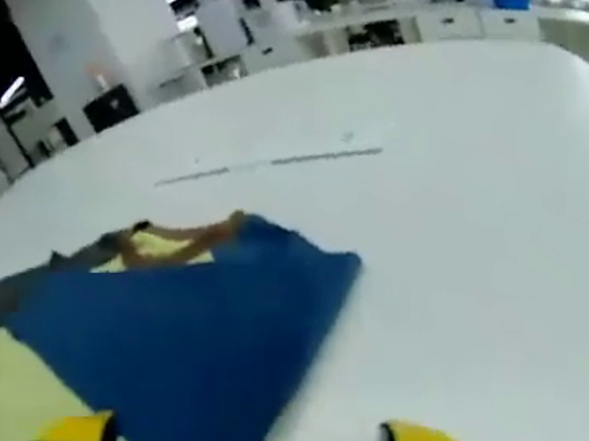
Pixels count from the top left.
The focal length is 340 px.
The distance between the lens and the spot at pixel x=0, y=396 is 17.7 cm.
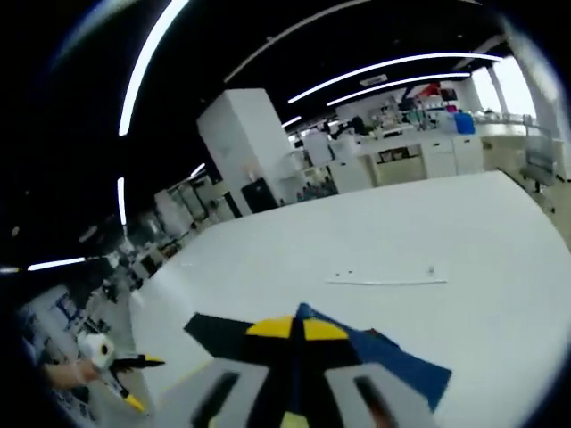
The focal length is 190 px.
The distance between the lens and the spot at pixel x=246, y=142 is 248.1 cm.
